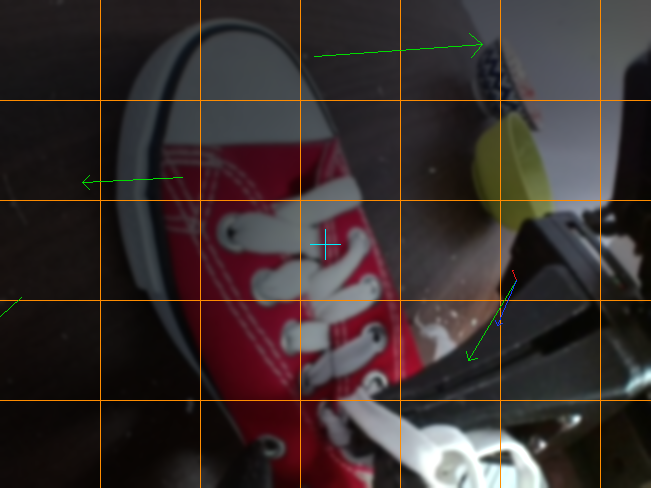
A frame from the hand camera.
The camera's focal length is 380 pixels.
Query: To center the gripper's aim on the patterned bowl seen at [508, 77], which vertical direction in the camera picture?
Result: up
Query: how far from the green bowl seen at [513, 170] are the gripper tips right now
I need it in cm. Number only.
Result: 25.6
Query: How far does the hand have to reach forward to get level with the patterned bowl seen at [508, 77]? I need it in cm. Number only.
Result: 29.8
